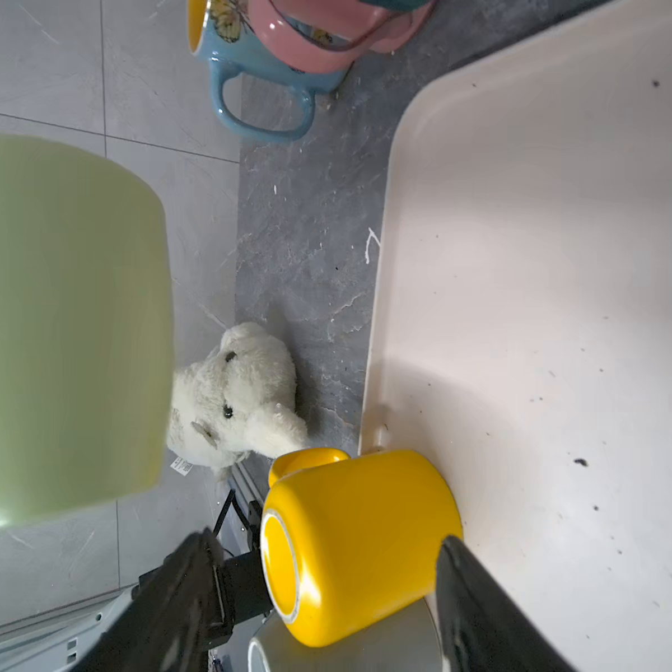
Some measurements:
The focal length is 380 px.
If a grayscale depth render shows close things white and distant things black, which would be whiter, the light green mug located at <15, 239> or the handle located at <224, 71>?
Answer:
the light green mug
Placing a thin print of this photo face up on a lightbox and looking down, which side would the handle appear on: right or left?
Answer:
left
Scanning the photo from top to bottom, which of the yellow mug located at <359, 521> or the handle would you reach last?
Answer:
the yellow mug
The handle lands on which side, left or right, if the image is flipped top-to-bottom?
Answer:
left
Which word wrongly describes where the light green mug located at <15, 239> is relative to the yellow mug located at <359, 521>, left or right?
Answer:
right
Discarding the one that sits lower in the picture, which of the light green mug located at <15, 239> or the handle is kept?
Answer:
the handle
